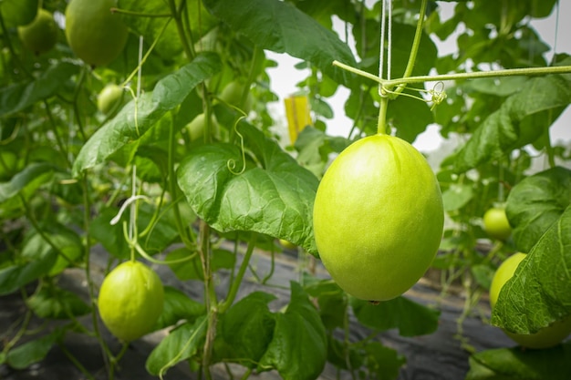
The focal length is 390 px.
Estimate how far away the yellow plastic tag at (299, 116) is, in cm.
150.4
